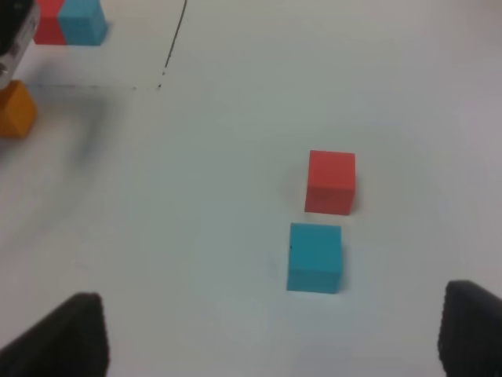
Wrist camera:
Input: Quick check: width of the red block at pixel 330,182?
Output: 0.038 metres
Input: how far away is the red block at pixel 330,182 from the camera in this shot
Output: 0.385 metres
